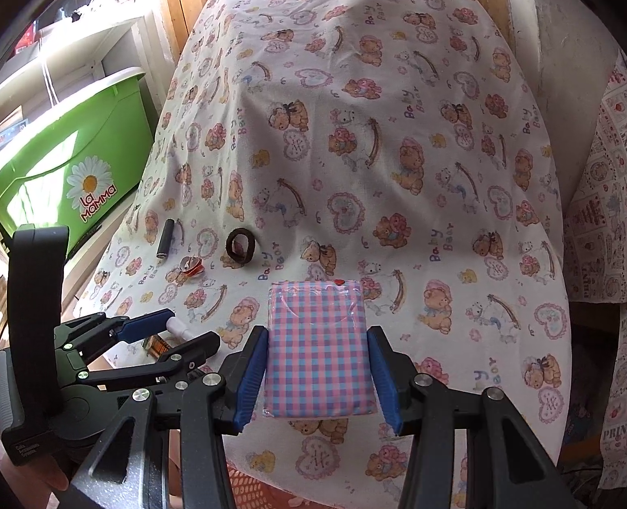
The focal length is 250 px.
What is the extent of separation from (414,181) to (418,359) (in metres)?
0.136

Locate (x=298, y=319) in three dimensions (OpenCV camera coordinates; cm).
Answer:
(-0.7, 3.1, 11.7)

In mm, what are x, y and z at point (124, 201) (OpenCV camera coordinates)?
(-417, -124, 429)

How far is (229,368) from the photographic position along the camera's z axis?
0.081m

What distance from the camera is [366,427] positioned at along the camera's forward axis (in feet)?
0.401

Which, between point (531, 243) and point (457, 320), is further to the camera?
point (531, 243)

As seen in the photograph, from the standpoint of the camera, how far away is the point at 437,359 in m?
0.144

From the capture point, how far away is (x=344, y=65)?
0.598 ft

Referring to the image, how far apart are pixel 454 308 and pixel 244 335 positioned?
0.166m

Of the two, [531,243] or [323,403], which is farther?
[531,243]

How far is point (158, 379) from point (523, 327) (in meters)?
0.256

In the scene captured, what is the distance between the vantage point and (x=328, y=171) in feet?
0.677

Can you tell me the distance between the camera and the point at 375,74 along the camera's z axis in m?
0.180

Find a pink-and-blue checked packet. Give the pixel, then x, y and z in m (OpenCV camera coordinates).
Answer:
(320, 351), at (0.003, 0.043, 0.106)

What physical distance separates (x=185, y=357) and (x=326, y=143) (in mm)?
193

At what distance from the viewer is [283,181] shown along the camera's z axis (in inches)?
8.62

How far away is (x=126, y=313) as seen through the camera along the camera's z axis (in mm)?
221
